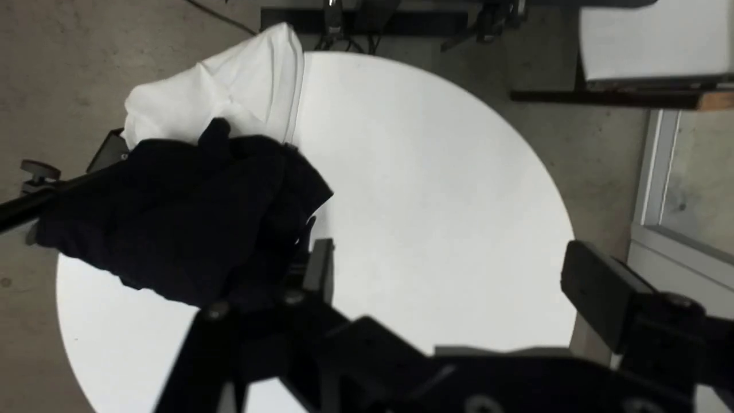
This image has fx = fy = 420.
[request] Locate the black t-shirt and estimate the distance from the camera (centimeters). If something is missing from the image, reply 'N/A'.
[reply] column 189, row 211, 44.7 cm
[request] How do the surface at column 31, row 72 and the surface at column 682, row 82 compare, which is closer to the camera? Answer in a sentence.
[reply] Pretty sure it's the surface at column 682, row 82.
